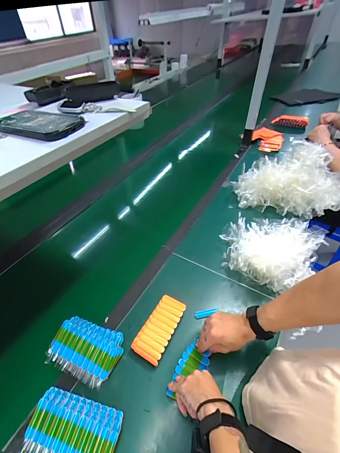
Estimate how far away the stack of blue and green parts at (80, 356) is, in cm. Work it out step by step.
Endpoints: (56, 332), (115, 365)
True span ≈ 16.0 cm
Span in pixels = √((115 − 56)² + (365 − 332)²) = 68 px
Focal length ≈ 230 px
Depth = focal length × true span / span in pixels = 230 × 16.0 / 68 = 54.1 cm
